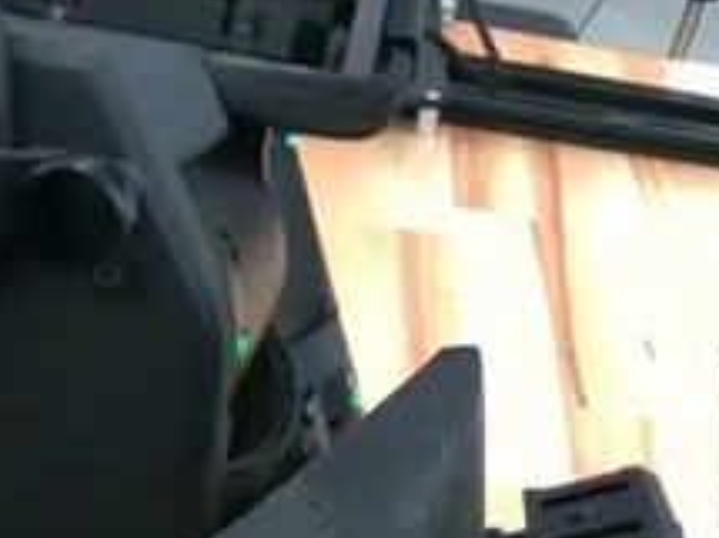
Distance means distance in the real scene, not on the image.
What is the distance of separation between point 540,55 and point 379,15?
1.960 ft

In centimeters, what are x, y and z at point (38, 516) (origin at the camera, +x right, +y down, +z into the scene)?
(-4.0, 3.2, 14.9)

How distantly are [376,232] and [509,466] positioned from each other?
0.17 metres

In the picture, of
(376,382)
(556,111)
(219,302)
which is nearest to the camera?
(219,302)

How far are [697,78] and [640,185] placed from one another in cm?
17.6

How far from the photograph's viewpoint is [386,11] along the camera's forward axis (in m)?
0.20

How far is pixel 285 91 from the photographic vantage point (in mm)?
186

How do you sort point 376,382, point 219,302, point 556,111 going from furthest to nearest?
1. point 556,111
2. point 376,382
3. point 219,302

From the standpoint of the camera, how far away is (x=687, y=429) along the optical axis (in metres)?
0.46

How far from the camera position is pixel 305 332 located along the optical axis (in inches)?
9.22

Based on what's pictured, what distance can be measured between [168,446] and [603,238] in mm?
476

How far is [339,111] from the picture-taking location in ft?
0.63

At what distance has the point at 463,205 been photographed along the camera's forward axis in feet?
1.98

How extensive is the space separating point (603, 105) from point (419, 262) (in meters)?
0.24

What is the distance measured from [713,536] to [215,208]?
0.32 m

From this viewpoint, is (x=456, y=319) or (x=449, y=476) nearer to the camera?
(x=449, y=476)

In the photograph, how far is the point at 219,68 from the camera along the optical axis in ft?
0.60

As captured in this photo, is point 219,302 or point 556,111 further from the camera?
point 556,111

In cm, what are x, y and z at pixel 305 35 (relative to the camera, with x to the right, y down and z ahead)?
(-0.9, -4.2, 19.3)

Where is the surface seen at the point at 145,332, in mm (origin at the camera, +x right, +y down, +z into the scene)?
(-26, 8, 144)

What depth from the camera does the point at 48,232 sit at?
0.467ft

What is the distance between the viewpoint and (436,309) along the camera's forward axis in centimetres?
51.6
